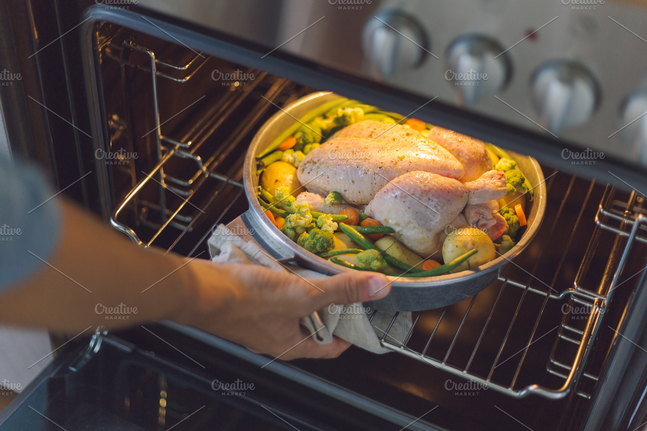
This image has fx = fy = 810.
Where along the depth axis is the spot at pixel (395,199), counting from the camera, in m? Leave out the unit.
0.849
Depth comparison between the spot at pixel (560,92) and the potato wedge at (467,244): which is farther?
potato wedge at (467,244)
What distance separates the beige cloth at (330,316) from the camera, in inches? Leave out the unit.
32.4
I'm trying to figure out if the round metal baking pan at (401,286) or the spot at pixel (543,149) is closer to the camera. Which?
spot at pixel (543,149)
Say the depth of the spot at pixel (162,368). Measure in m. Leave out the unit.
1.011
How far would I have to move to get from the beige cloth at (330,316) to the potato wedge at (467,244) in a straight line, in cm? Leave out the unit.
16.0
